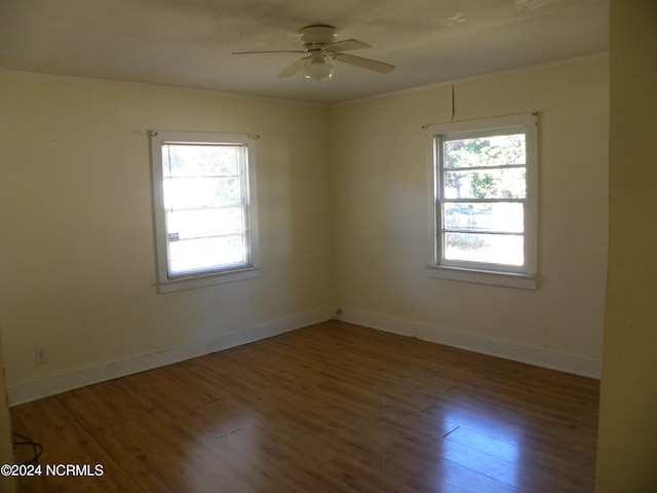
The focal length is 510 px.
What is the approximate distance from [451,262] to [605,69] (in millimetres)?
2108

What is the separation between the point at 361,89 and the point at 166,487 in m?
3.86

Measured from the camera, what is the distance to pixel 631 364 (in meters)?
1.88

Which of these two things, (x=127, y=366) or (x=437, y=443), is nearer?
(x=437, y=443)

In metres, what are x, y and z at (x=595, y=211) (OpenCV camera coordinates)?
(2.11, -0.28, 4.04)

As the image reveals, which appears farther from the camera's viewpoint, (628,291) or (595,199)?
(595,199)

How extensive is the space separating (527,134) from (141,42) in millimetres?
3103

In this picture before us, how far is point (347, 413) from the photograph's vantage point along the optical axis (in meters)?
3.62

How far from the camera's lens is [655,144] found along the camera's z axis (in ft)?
5.84

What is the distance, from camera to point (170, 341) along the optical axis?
15.7 ft

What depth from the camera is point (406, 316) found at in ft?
17.9

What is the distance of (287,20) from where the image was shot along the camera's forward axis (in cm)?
284

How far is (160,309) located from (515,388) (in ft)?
10.2

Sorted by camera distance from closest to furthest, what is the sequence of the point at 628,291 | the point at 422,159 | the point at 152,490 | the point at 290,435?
the point at 628,291, the point at 152,490, the point at 290,435, the point at 422,159

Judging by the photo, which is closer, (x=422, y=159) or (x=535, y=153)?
(x=535, y=153)

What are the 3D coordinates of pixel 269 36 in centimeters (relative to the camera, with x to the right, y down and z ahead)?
(-36, -129, 315)

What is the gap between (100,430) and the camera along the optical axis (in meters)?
3.46

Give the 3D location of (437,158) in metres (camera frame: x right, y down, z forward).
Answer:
(1.08, -0.86, 5.04)

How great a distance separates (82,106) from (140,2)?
6.43 feet

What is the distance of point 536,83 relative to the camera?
426cm

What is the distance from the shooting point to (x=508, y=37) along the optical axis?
338cm

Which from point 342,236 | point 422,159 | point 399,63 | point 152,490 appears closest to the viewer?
point 152,490

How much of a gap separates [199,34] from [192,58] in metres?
0.62
